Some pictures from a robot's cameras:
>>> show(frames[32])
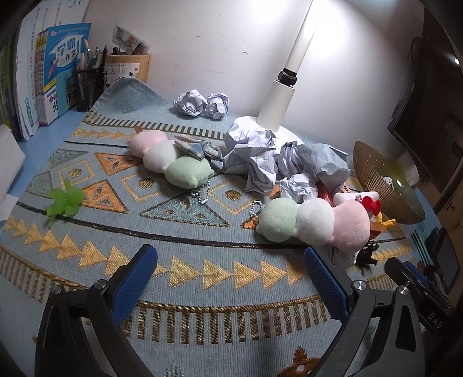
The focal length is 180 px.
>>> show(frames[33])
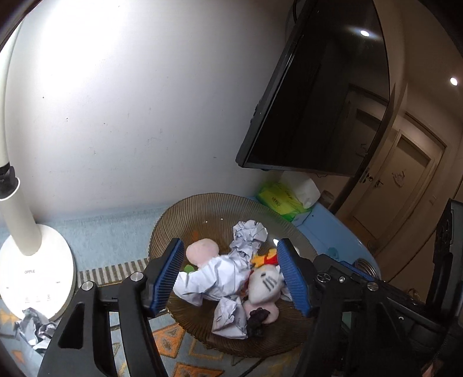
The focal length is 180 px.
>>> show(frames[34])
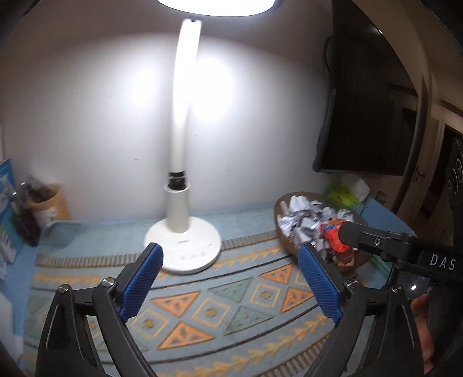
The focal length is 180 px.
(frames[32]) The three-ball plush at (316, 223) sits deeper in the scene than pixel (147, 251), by 5 centimetres.
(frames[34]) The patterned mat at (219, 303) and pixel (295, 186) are 46 centimetres apart.
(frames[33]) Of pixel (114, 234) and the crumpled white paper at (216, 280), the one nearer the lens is the crumpled white paper at (216, 280).
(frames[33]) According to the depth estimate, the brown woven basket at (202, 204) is 29 centimetres from the camera.
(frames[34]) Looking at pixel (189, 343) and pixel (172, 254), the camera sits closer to pixel (189, 343).
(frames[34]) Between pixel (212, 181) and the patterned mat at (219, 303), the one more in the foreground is the patterned mat at (219, 303).
